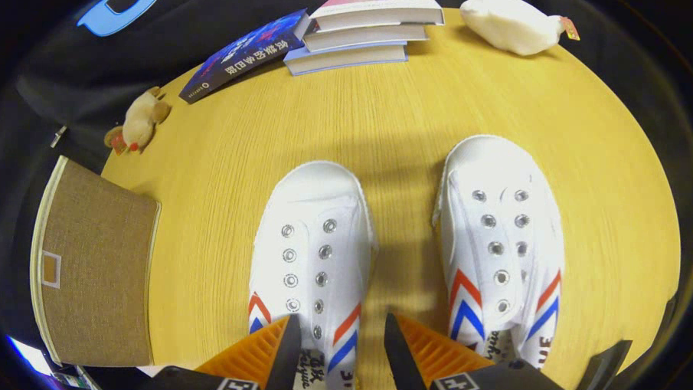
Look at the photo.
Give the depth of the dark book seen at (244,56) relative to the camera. about 31.2 centimetres
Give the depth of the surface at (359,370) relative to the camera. about 14.4 centimetres
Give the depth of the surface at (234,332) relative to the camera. about 18.1 centimetres
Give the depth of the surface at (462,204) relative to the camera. about 14.4 centimetres
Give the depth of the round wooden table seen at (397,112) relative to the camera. about 24.4 centimetres
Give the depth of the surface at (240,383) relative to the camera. about 5.8 centimetres
